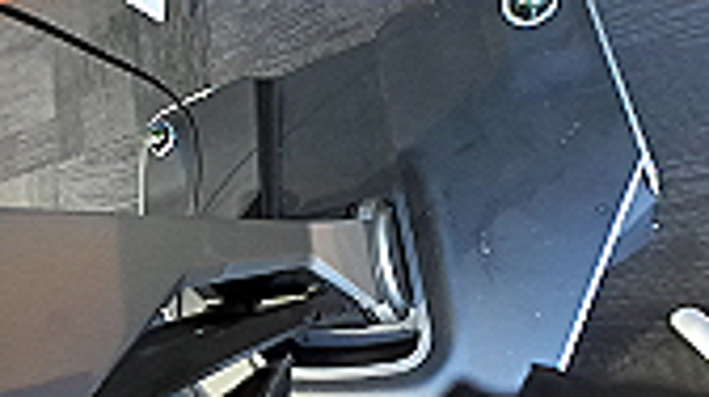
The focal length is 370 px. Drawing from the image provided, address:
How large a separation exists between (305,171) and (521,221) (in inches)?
10.84

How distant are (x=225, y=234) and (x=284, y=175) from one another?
343 mm

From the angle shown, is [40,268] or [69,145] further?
[69,145]

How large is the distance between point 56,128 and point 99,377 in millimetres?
1334

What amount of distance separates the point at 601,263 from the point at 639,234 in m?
0.076

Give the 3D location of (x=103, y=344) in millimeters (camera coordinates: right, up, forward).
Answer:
(-79, -47, 119)

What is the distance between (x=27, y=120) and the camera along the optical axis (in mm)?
1198

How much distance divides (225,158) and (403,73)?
0.274 m

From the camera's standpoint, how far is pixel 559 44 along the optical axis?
1.251 ft

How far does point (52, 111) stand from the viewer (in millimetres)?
1147

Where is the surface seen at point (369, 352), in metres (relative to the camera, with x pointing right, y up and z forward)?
(0.028, -0.170, 0.415)

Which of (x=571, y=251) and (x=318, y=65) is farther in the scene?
(x=318, y=65)

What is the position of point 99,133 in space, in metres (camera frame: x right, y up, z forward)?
(-0.709, 0.199, 1.059)

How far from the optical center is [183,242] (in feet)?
0.509

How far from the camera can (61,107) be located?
1130 millimetres

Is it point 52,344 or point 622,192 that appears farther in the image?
point 622,192

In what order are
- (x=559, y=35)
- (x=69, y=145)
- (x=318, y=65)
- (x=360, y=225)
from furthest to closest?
(x=69, y=145) → (x=318, y=65) → (x=559, y=35) → (x=360, y=225)

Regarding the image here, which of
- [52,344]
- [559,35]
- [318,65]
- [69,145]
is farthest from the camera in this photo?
[69,145]

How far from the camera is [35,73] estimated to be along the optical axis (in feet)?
3.902

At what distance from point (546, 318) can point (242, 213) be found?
375mm

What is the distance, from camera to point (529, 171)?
1.215 ft

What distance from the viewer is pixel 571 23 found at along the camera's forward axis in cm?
38.0

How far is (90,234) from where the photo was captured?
0.122 m
